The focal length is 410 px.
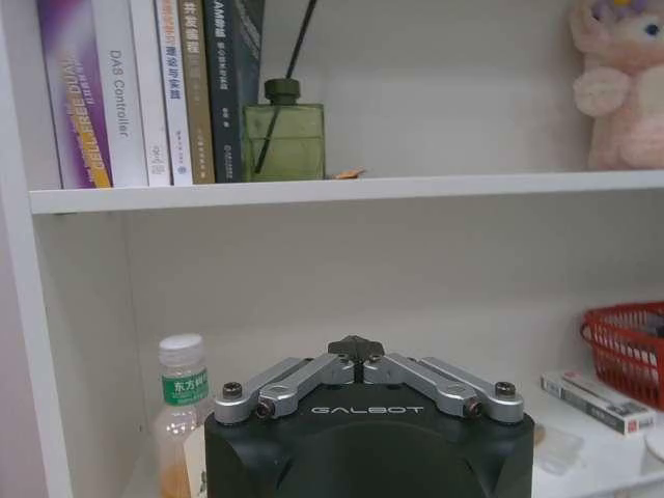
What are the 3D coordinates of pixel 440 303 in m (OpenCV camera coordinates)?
(0.174, 0.080, 0.668)

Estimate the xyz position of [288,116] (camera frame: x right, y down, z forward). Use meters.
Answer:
(-0.049, -0.153, 0.453)

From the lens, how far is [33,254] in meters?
0.32

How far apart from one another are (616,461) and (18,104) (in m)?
0.72

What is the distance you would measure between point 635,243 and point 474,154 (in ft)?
1.19

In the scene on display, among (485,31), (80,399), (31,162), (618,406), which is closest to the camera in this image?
(31,162)

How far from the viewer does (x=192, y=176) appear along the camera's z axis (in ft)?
1.26

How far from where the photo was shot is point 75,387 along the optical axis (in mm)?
370

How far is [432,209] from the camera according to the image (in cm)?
64.4

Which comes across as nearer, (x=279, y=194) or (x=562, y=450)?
(x=279, y=194)

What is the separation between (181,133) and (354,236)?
313 mm

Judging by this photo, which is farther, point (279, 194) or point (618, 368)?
point (618, 368)

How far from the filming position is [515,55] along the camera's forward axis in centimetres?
63.9

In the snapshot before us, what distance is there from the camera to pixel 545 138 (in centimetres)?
66.8

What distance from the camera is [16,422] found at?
1.857ft

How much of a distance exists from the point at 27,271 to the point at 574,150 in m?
0.76

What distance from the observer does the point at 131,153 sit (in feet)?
1.23

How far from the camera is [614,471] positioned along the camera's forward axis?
47.8 centimetres

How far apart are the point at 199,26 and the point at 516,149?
1.676 feet

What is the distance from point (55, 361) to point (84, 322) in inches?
2.77

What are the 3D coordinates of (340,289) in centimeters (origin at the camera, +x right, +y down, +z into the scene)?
(1.1, 5.4, 63.1)

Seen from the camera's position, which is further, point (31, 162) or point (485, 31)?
point (485, 31)

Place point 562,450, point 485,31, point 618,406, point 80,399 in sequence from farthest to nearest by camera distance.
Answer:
point 485,31
point 618,406
point 562,450
point 80,399
